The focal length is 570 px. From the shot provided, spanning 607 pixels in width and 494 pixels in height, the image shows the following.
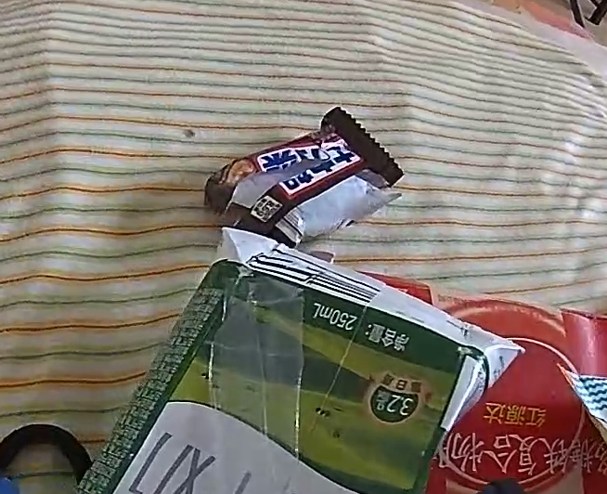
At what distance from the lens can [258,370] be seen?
0.132m

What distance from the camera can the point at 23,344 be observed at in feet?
0.512

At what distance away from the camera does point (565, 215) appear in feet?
0.917

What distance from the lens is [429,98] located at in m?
0.295

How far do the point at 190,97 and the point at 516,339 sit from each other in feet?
0.538

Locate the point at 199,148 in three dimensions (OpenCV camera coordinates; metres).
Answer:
(-0.041, -0.040, 0.224)

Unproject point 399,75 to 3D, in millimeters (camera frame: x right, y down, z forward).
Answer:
(53, -93, 297)

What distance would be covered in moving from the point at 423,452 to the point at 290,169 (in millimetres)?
119

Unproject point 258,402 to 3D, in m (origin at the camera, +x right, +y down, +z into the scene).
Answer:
(-0.010, 0.035, 0.126)

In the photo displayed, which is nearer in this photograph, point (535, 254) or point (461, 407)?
point (461, 407)

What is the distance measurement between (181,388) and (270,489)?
0.033m

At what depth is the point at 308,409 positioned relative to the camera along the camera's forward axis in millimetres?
125

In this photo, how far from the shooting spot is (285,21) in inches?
11.63

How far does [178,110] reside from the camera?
233 millimetres

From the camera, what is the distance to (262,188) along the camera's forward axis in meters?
0.194

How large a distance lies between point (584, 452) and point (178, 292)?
153mm

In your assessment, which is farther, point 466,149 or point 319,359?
point 466,149

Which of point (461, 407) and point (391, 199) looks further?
point (391, 199)

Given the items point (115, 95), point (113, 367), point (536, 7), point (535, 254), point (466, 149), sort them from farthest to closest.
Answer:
1. point (536, 7)
2. point (466, 149)
3. point (535, 254)
4. point (115, 95)
5. point (113, 367)

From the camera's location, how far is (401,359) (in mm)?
132

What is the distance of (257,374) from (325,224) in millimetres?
79

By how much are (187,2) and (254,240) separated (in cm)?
18.1

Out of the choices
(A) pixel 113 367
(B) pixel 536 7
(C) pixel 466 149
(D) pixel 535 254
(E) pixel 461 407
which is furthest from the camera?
(B) pixel 536 7
